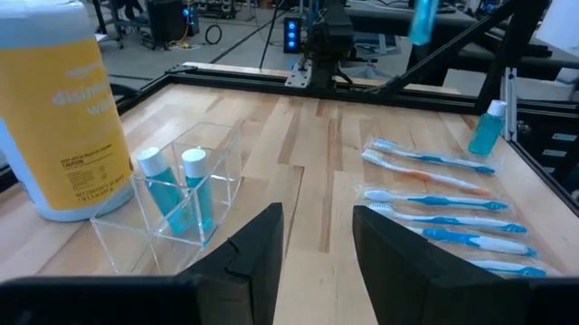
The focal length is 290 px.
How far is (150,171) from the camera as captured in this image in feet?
0.952

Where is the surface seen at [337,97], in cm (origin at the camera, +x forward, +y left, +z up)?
(67.0, -10.4, 15.7)

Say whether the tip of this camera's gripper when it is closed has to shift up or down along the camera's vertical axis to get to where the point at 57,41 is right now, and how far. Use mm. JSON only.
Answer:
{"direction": "up", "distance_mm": 128}

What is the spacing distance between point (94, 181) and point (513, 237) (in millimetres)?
485

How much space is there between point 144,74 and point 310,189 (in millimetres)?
3198

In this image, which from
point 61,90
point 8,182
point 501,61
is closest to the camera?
point 61,90

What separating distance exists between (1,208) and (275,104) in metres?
0.468

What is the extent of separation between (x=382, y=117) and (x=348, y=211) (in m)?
0.308

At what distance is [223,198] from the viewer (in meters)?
0.384

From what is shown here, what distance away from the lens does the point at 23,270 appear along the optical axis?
28.1cm

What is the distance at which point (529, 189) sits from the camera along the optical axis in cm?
42.5

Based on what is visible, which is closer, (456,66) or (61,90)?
(61,90)

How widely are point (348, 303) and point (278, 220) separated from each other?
22.1 cm

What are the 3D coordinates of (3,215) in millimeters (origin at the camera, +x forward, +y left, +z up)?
(338, 337, -58)

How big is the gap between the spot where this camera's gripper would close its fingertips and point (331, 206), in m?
0.277

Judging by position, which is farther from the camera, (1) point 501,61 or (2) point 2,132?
(1) point 501,61

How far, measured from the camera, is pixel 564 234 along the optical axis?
0.351 m

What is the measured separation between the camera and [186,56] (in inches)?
143.66

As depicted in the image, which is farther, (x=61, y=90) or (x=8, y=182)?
(x=8, y=182)

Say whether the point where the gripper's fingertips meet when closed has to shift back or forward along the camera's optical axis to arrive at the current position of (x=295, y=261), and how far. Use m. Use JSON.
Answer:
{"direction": "forward", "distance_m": 0.199}

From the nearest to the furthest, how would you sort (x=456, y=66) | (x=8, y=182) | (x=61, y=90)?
1. (x=61, y=90)
2. (x=8, y=182)
3. (x=456, y=66)

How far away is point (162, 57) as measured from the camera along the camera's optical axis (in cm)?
357.0

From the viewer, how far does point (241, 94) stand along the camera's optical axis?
678 millimetres

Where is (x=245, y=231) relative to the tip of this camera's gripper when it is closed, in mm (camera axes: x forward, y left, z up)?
(-29, 23, 1)

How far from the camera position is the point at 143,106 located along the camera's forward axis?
599 millimetres

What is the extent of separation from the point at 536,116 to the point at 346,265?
0.600 meters

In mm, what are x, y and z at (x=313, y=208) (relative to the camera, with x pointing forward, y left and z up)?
(377, -27, -55)
